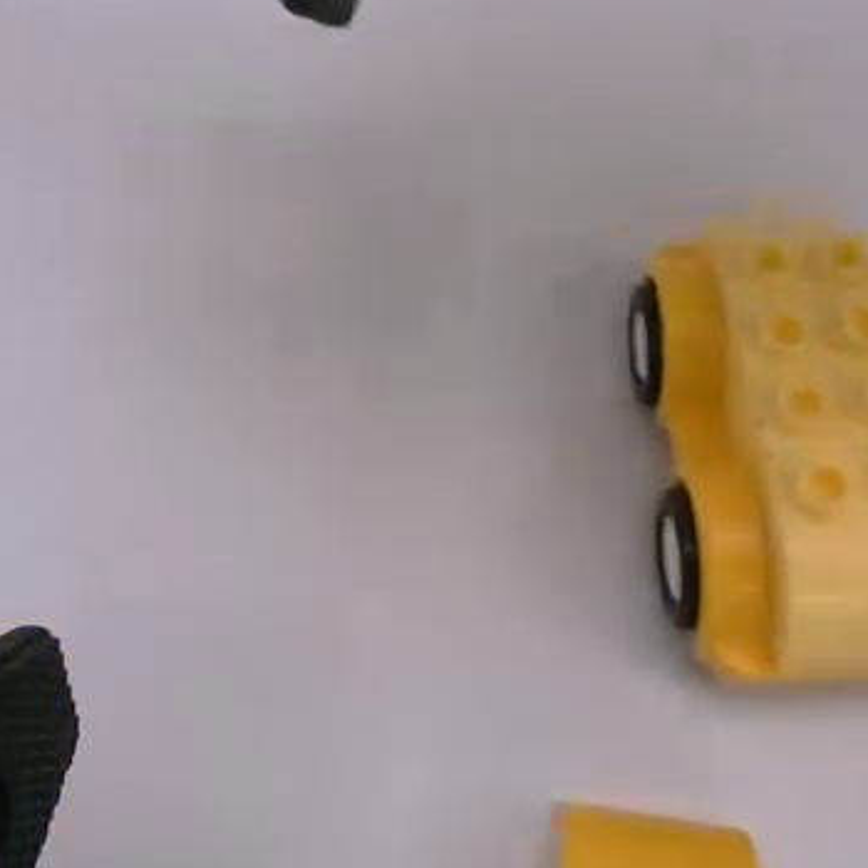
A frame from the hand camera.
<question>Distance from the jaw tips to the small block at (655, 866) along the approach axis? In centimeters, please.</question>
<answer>Along the gripper's pointing direction, the small block at (655, 866) lies ahead of the fingertips by 2.7 cm.</answer>
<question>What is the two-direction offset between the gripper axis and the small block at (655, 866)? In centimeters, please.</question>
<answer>The sideways and vertical offset from the gripper's axis to the small block at (655, 866) is 1.9 cm to the right and 6.8 cm down.</answer>
